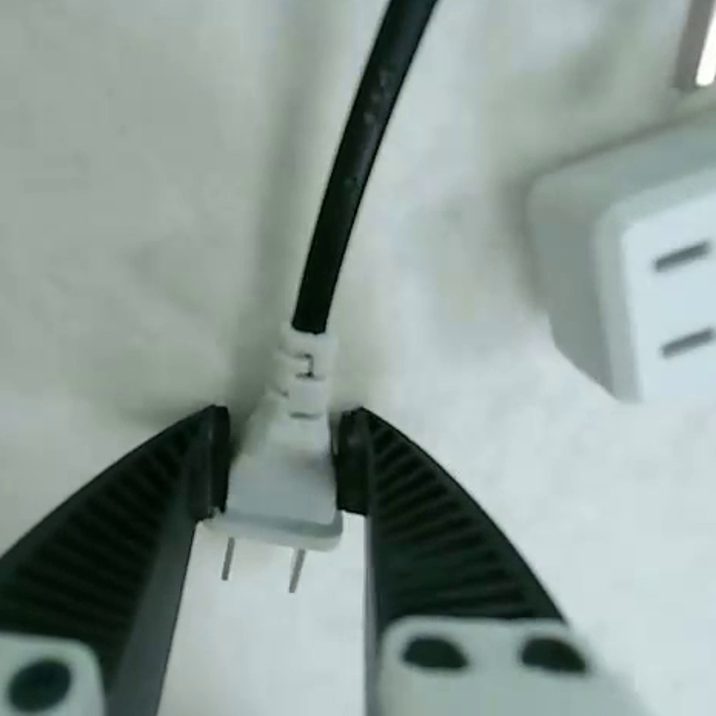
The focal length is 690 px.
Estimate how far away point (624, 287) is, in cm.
8.5
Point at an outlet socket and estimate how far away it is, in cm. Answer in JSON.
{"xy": [653, 277], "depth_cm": 8.4}
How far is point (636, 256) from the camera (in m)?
0.083
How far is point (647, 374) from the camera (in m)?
0.090
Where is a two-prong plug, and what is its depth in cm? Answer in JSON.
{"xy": [290, 485], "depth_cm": 12.0}
